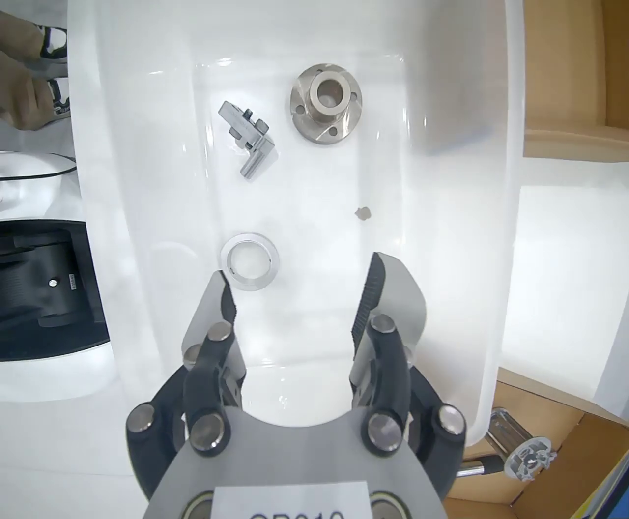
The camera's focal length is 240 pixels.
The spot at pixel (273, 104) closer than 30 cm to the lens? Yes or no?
yes
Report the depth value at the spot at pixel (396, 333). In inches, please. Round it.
The depth is 3 in.
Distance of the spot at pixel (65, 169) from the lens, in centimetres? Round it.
Close to 42 cm.
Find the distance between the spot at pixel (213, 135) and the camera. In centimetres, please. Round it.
It's 19 cm away.
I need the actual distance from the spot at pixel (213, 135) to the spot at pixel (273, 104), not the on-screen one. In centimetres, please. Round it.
approx 5 cm
